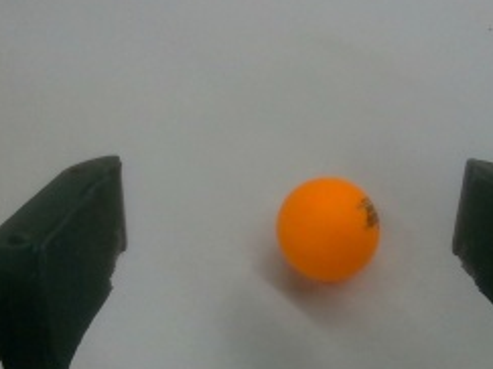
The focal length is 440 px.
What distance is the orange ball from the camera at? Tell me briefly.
Roughly 16.1 cm from the viewpoint.
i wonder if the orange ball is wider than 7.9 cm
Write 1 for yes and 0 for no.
0
